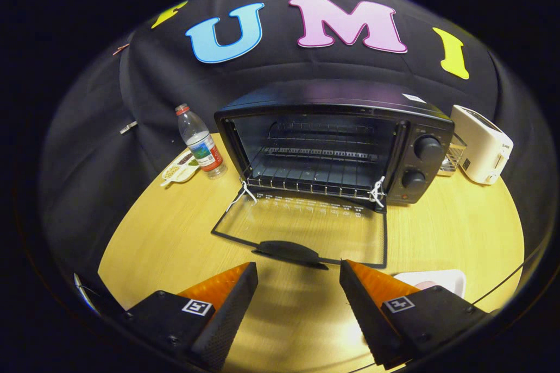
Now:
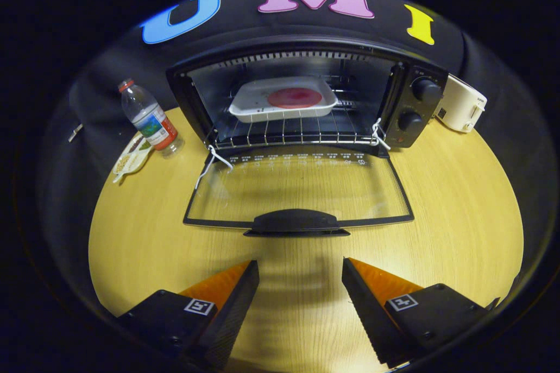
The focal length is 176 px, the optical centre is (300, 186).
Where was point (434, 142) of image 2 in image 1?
[448, 196]
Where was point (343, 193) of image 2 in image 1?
[339, 238]
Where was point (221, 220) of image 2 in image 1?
[240, 238]
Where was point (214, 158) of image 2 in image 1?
[245, 191]
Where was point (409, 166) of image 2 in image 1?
[411, 221]
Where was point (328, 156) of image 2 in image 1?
[332, 206]
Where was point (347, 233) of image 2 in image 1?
[327, 268]
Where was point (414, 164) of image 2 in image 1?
[416, 220]
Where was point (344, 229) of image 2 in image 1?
[324, 264]
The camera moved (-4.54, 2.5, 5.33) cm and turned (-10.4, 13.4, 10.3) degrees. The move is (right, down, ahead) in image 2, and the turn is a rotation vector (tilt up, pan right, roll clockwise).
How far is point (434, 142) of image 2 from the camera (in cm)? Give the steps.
Match in image 1: (448, 196)
Lens distortion: too large to triangulate
Depth ≈ 26.6 cm
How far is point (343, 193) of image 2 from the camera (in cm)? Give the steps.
Match in image 1: (339, 238)
Lens distortion: too large to triangulate
Depth ≈ 21.6 cm
